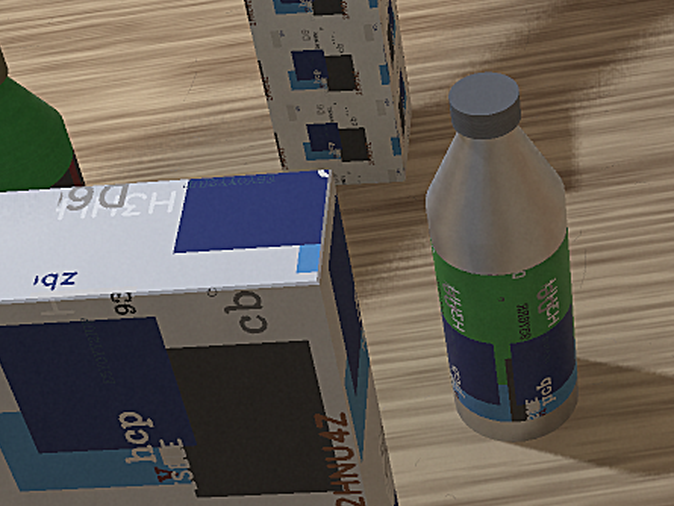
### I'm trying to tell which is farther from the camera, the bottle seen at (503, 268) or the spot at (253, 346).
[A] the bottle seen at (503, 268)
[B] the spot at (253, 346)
A

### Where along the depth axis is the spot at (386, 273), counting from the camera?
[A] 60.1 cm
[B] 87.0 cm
B

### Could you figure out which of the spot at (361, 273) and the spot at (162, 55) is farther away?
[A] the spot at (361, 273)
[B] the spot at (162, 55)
B

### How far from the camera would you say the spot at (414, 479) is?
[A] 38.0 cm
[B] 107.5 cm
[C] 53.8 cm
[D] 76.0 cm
D

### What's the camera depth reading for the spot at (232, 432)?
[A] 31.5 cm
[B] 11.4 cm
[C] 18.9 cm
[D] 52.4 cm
D

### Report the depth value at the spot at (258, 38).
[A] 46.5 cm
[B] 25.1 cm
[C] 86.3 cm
C

